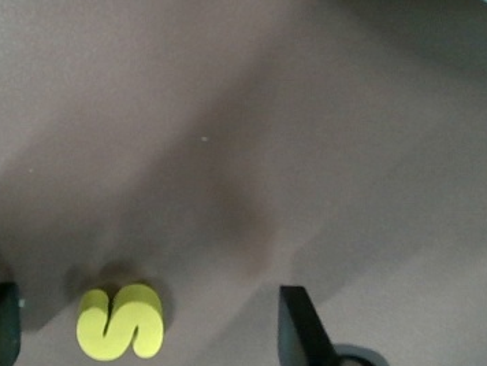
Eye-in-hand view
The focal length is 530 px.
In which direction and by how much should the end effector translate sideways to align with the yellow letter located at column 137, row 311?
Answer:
3 millimeters to the left.
